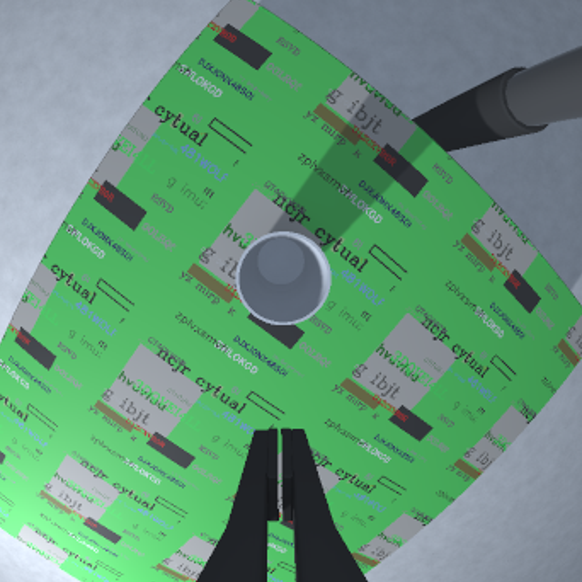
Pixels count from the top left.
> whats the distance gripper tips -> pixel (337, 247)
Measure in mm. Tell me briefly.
Distance from the fingertips to pixel (337, 247): 393 mm.
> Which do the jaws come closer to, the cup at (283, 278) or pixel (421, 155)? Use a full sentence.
Weighing the cup at (283, 278) against pixel (421, 155), the one closer to the hand is the cup at (283, 278).
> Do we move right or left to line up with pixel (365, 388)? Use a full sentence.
Measured against the claw, pixel (365, 388) lies right.
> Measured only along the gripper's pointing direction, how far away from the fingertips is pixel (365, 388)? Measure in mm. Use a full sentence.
For the fingertips to be even with pixel (365, 388), the arm must advance 383 mm.
